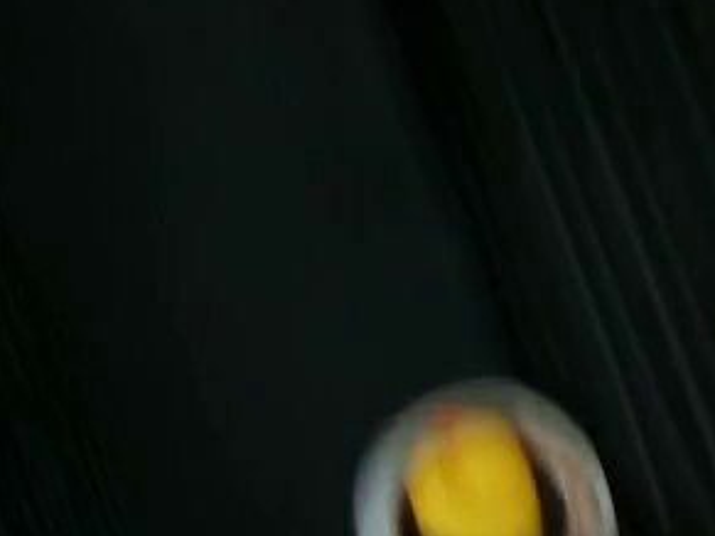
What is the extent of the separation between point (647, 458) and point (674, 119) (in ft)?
0.468

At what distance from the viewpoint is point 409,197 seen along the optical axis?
562 mm

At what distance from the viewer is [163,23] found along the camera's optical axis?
1.782 ft

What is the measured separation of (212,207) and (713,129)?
215 mm

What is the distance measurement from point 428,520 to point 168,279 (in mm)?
123

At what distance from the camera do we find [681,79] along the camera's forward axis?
61.9 centimetres

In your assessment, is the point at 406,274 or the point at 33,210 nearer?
the point at 33,210

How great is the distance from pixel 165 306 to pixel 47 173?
6.1 cm

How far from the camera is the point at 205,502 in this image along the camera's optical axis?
500mm

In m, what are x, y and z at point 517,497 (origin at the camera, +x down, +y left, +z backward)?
(0.080, -0.056, -0.520)

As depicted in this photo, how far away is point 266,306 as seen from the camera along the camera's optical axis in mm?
528

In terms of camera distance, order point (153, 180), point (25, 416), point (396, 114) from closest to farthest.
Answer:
point (25, 416) → point (153, 180) → point (396, 114)

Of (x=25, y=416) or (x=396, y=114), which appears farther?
(x=396, y=114)

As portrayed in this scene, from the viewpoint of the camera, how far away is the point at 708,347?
583mm

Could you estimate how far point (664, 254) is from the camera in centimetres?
58.7

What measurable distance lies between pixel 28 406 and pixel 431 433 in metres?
0.144

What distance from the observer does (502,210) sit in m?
0.572

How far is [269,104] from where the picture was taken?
0.550 meters

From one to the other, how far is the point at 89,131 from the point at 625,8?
23.0 cm

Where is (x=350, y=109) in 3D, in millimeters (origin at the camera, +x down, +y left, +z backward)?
(-59, 3, -563)

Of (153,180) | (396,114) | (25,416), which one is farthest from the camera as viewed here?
(396,114)

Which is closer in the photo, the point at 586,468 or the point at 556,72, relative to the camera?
the point at 586,468

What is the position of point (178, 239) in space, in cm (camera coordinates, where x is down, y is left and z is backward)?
(-1.0, 6.3, -52.3)
